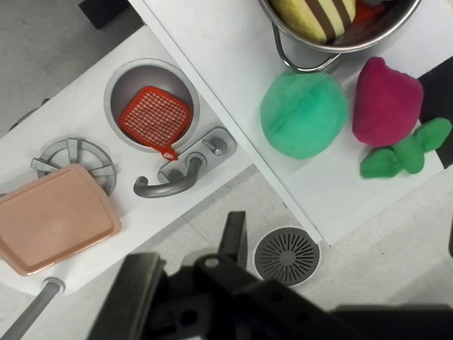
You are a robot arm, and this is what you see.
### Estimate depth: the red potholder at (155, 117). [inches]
27.5 in

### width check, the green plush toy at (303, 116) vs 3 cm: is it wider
Yep

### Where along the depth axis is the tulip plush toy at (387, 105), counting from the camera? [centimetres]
28.4 cm

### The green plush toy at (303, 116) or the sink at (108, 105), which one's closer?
The green plush toy

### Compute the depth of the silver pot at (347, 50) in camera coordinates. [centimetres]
25.9 cm

